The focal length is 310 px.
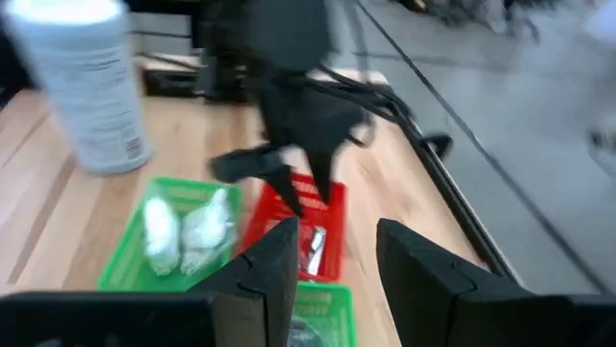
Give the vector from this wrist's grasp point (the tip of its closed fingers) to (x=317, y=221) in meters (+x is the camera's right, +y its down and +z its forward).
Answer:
(0.002, 0.049, 0.348)

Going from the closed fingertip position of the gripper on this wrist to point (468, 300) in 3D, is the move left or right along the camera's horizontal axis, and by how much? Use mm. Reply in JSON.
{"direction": "right", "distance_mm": 18}

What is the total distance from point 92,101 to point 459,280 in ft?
1.435

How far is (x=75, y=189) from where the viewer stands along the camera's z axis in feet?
1.395

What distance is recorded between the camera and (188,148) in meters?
0.521

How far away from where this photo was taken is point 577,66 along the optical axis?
13.514ft

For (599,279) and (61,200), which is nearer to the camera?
(61,200)

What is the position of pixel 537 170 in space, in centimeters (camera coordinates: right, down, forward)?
(170.7, -3.5, 230.5)

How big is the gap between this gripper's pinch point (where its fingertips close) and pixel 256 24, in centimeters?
16.2

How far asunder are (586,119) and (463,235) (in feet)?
11.938

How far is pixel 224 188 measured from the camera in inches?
15.37

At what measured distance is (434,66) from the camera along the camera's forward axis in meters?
3.376

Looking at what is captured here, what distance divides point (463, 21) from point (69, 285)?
557.9 centimetres

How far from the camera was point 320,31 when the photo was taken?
22.5cm

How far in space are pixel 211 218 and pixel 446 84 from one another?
3.268m

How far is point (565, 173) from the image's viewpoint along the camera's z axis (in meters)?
2.336

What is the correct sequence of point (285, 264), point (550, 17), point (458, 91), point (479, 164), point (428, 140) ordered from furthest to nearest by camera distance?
point (550, 17) > point (458, 91) > point (479, 164) > point (428, 140) > point (285, 264)

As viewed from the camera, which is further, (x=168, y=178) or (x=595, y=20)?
(x=595, y=20)

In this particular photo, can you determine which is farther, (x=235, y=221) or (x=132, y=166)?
(x=132, y=166)

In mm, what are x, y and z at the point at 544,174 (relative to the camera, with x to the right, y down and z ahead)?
(1730, 0, 2269)

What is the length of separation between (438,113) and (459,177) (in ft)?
2.648

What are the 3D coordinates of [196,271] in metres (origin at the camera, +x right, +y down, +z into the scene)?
(-0.128, 0.111, 0.357)

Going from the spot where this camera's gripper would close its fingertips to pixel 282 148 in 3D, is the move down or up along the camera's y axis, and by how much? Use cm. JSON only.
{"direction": "up", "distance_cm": 4.4}

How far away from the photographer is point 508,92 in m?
3.230

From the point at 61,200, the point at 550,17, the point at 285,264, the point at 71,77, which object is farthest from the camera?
the point at 550,17

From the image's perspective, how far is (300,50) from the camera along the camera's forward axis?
222 millimetres

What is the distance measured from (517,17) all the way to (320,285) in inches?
231.44
